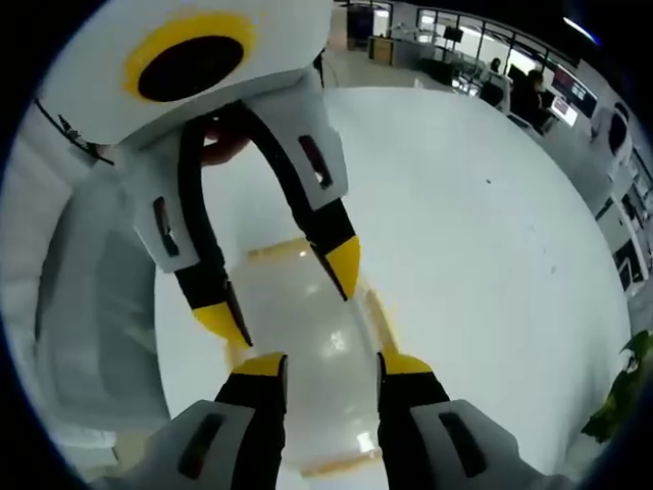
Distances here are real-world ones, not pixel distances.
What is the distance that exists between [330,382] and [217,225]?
0.249 m

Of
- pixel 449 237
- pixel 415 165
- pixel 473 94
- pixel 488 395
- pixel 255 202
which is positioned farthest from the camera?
pixel 473 94

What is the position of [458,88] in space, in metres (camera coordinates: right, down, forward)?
(2.338, -2.944, 2.536)

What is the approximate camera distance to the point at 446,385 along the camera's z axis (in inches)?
6.73

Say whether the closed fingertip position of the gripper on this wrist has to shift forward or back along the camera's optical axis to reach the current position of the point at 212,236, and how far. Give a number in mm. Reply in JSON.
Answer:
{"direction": "back", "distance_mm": 37}

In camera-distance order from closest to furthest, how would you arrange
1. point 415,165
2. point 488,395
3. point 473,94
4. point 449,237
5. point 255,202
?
point 488,395, point 449,237, point 255,202, point 415,165, point 473,94

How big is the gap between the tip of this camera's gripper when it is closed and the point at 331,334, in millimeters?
84

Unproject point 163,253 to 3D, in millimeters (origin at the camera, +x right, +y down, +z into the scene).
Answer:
(-75, 1, 77)

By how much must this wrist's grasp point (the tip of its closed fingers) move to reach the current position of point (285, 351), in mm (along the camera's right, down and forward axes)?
(-56, 46, 70)

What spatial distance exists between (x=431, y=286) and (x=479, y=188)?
23.4 cm

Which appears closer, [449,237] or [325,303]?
[325,303]

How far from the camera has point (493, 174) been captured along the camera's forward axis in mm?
338

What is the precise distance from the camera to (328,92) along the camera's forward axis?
52.6cm

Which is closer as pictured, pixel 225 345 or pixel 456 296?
pixel 225 345

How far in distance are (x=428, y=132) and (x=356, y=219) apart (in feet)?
1.067

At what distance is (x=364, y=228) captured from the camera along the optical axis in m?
0.268

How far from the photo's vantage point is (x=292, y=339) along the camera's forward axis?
0.204 metres

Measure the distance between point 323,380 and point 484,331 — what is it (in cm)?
19.3

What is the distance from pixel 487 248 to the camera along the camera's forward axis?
0.251 m

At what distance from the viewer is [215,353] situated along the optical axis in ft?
0.634

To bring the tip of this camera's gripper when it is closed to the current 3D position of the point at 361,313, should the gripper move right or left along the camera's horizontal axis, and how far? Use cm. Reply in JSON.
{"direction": "right", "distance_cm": 2.2}

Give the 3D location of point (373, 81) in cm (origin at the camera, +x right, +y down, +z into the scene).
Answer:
(66.5, -253.6, 244.3)

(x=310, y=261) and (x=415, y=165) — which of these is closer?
(x=310, y=261)

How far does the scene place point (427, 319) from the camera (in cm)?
21.0

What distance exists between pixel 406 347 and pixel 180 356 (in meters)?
0.257

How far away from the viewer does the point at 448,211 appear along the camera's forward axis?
283 millimetres

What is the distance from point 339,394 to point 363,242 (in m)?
0.174
